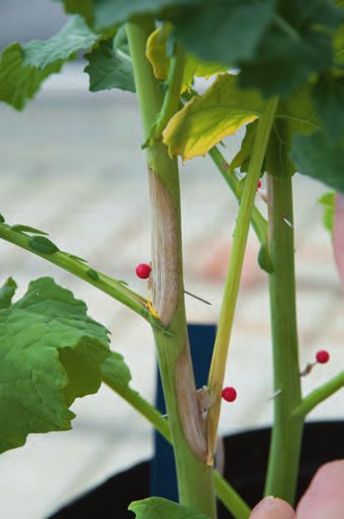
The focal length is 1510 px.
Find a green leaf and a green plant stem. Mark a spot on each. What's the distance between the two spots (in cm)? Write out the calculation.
Green leaf: pixel (233, 116), depth ≈ 49.6 cm
Green plant stem: pixel (235, 271), depth ≈ 49.4 cm
Offset across the image ≈ 5.1 cm
Depth offset = 49.6 - 49.4 = 0.2 cm
Straight-line distance = √(offset across the image² + depth offset²) = √(5.1² + 0.2²) = 5.1 cm
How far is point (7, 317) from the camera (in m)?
0.51
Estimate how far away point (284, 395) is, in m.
0.58
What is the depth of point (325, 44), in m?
0.36
